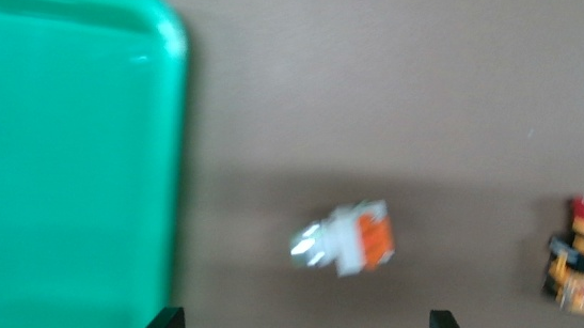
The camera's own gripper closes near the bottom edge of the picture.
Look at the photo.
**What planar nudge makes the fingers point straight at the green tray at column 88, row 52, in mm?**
left by 152 millimetres; up by 124 millimetres

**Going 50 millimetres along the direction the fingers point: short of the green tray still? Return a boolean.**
true

